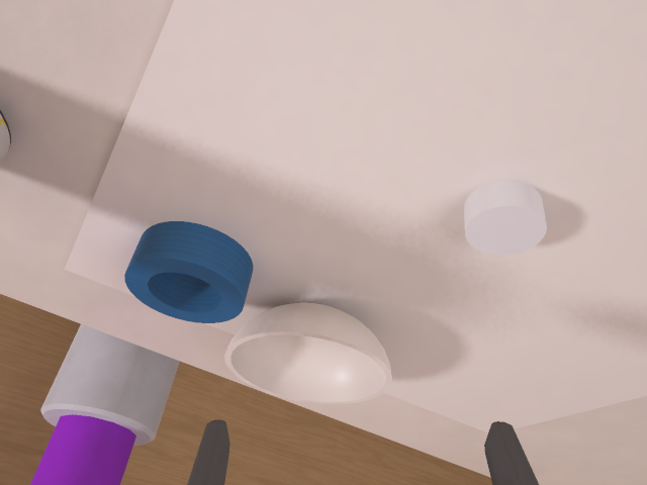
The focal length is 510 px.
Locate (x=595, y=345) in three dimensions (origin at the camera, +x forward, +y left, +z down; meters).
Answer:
(0.247, -0.132, 0.050)

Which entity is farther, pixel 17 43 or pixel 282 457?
pixel 282 457

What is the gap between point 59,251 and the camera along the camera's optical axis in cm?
24.6

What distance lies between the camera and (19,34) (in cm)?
15.3

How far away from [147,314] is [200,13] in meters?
0.194

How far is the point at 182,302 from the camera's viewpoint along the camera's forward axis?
0.234 m

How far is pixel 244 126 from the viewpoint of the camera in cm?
16.6

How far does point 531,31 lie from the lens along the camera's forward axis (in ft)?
0.425

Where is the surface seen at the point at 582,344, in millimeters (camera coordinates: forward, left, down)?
(247, -126, 49)

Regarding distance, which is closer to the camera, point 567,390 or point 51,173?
point 51,173

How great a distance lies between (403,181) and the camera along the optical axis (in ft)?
0.580

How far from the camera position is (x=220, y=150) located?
0.577 ft

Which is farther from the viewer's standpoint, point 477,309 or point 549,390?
point 549,390

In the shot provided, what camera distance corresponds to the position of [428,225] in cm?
19.3

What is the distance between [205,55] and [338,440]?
646mm

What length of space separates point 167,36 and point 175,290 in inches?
4.88

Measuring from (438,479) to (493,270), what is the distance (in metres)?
0.672
